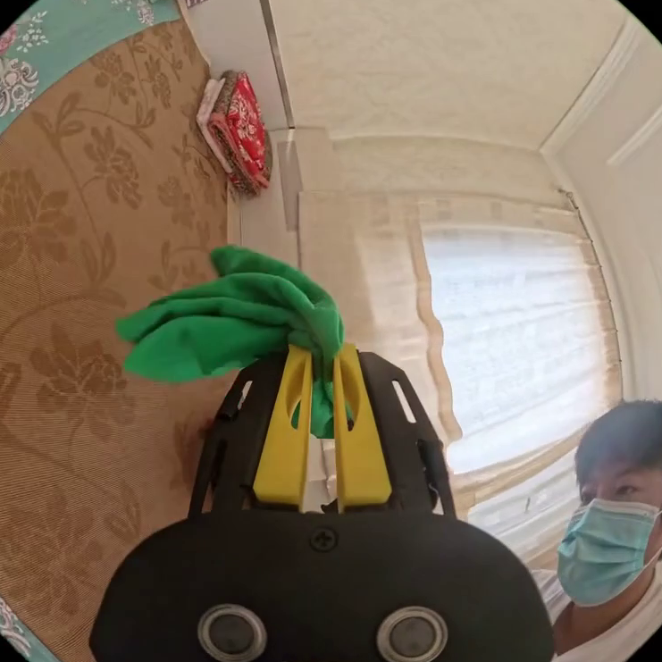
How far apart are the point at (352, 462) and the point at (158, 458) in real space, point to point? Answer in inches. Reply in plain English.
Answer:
Straight-line distance, the point at (352, 462) to the point at (158, 458): 20.9 inches.
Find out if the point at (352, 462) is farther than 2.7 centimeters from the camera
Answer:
yes
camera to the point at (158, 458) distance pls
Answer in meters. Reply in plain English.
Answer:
Relative to the camera, the point at (158, 458) sits at a depth of 0.395 meters.
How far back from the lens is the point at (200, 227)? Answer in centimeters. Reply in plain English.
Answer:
The camera sees the point at (200, 227) at a depth of 76.0 centimeters.
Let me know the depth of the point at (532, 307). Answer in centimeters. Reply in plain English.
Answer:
The range from the camera to the point at (532, 307) is 124.8 centimeters.
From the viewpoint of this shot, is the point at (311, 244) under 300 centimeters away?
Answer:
yes
